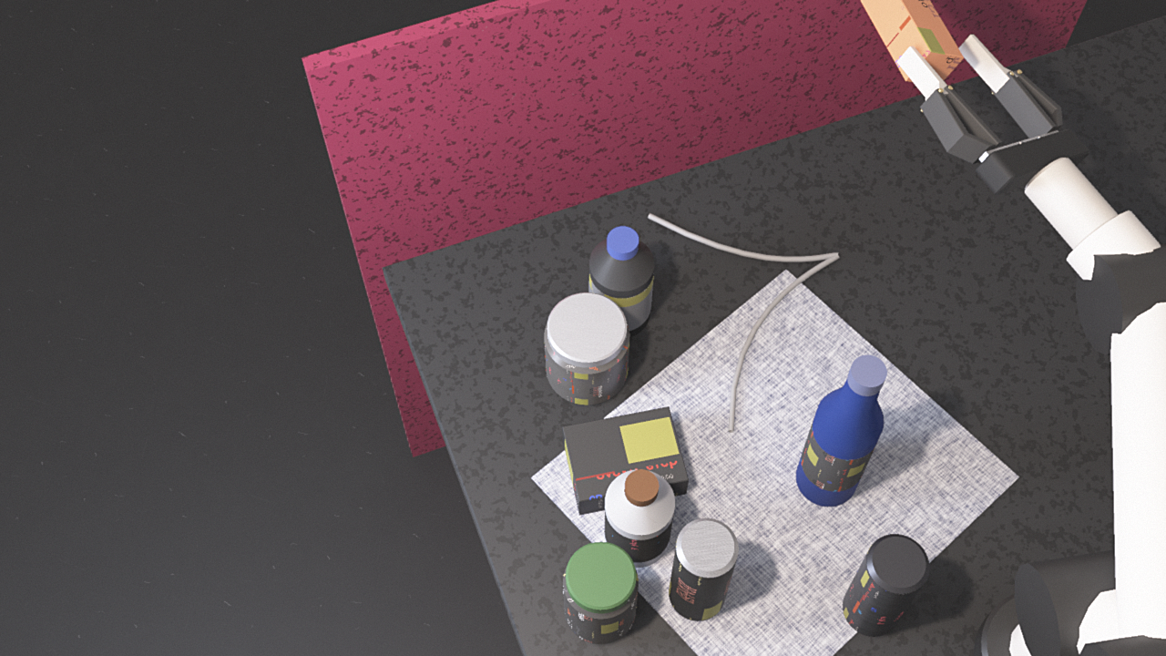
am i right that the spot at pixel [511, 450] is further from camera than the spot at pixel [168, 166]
No.
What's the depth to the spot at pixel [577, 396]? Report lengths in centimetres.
The camera's distance to the spot at pixel [577, 396] comes out to 137 cm.
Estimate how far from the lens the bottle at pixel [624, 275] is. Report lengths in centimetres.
The bottle at pixel [624, 275] has a depth from the camera of 133 cm.
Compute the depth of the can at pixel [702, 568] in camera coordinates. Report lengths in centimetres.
From the viewpoint of this photo, the can at pixel [702, 568] is 117 cm away.
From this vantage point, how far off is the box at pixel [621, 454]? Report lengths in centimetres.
From where the picture was taken, the box at pixel [621, 454] is about 132 cm away.
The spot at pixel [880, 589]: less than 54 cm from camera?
No.
